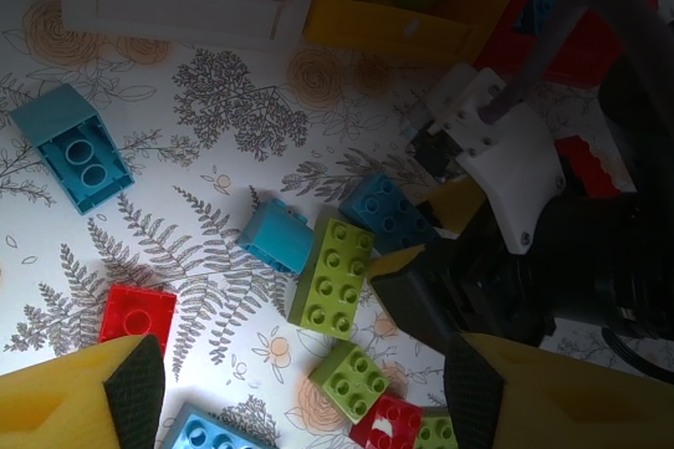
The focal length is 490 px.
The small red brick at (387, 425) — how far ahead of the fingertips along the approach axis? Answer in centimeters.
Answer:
11.8 centimeters
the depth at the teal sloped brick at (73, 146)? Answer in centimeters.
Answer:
22.7 centimeters
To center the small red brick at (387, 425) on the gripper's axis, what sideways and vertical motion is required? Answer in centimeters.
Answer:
Right: 5.1 centimeters and down: 17.6 centimeters
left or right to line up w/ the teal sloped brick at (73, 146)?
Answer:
Left
